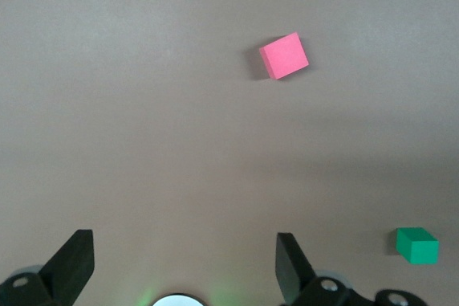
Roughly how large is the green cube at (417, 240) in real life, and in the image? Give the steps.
True size ≈ 7.0 cm
Edge pixels: (417, 227), (417, 263)
Size in pixels = 263 − 227 = 36 px
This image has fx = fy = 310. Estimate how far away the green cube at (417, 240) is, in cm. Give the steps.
Depth = focal length × true size / size in pixels = 310 × 7.0 / 36 = 60.3 cm
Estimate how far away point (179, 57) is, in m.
0.587
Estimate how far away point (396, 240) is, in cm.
64.1
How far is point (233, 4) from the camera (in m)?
0.561
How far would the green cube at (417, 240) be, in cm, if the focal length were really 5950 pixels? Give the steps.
Depth = focal length × true size / size in pixels = 5950 × 7.0 / 36 = 1156.9 cm
